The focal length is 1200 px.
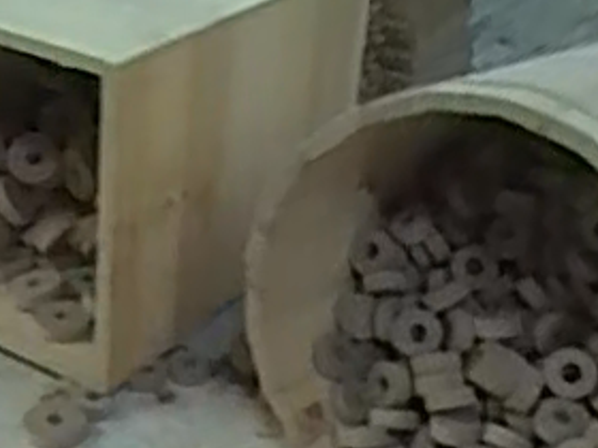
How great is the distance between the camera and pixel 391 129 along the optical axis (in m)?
0.549

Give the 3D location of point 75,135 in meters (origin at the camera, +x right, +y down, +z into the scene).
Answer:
(-0.142, -0.057, 0.760)

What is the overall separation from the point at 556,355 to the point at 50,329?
0.289 meters

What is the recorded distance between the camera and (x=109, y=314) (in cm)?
65.6

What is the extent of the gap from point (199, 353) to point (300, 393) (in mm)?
111

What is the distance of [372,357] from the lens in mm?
640

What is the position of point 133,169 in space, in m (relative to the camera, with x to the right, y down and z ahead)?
(-0.086, -0.028, 0.621)

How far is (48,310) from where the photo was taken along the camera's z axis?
2.330 ft

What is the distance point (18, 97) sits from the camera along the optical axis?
28.52 inches

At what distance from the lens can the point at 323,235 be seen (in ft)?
2.017

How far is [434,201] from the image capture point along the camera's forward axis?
68.0 centimetres

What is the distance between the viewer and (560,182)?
25.41 inches

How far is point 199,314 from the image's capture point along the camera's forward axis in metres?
0.746

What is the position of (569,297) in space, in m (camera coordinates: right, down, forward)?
(0.139, 0.039, 0.645)
